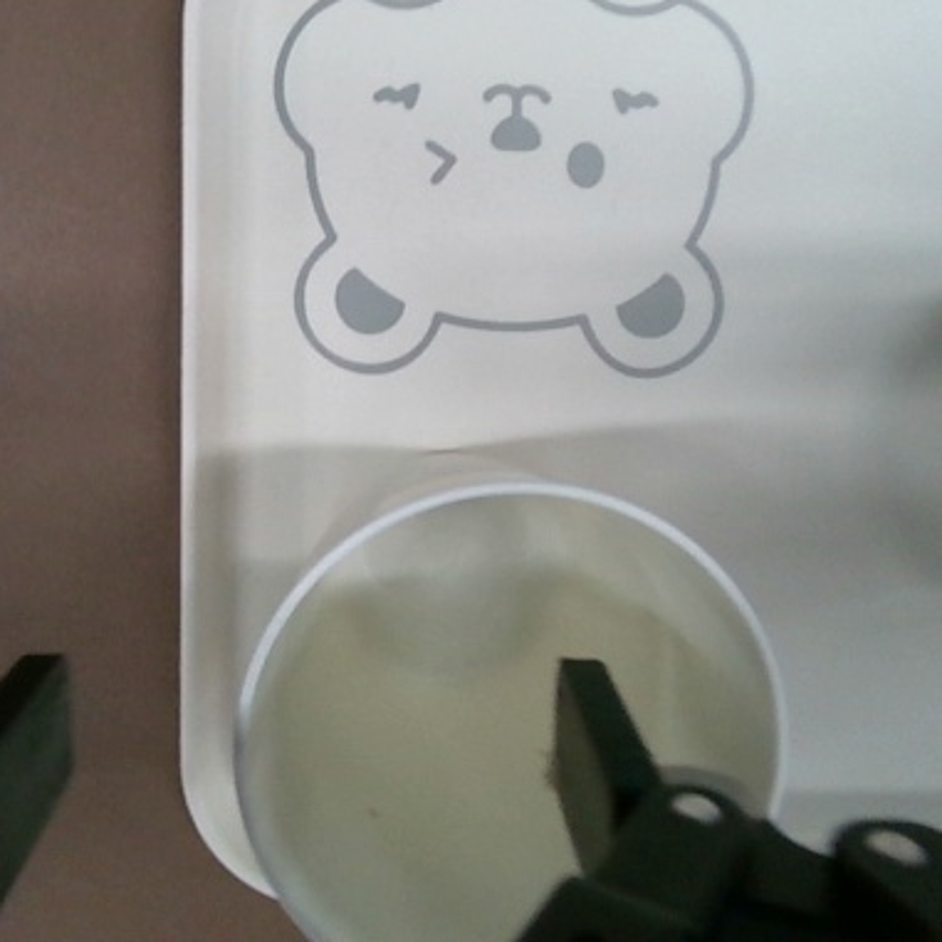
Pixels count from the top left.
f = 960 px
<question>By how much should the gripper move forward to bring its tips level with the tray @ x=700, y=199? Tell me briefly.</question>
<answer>Something like 0.054 m.</answer>
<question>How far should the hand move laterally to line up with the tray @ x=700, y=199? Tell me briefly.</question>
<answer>About 0.082 m right.</answer>
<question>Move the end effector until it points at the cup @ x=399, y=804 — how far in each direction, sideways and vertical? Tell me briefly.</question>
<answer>Move the gripper 0.015 m right and 0.016 m down.</answer>
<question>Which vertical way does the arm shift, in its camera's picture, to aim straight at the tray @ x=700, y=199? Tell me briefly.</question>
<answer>Head up to aim at the tray @ x=700, y=199.</answer>
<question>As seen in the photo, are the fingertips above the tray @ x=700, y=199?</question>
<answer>No.</answer>
